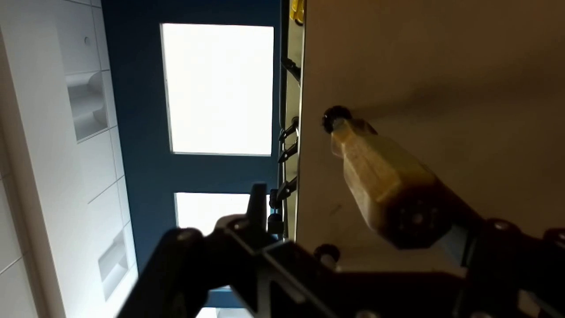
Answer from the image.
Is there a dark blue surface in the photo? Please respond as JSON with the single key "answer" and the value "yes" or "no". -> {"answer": "yes"}
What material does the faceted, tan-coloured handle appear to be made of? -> The handle appears to be made of wood.
I want the depth gap: how far behind point (467, 45) is point (210, 130)? -> 380.8 centimeters
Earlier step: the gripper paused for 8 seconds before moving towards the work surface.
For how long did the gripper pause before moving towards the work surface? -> The gripper paused for 8 seconds.
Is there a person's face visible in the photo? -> No, there is no person's face visible in the photo.
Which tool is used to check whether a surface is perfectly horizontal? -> A spirit level
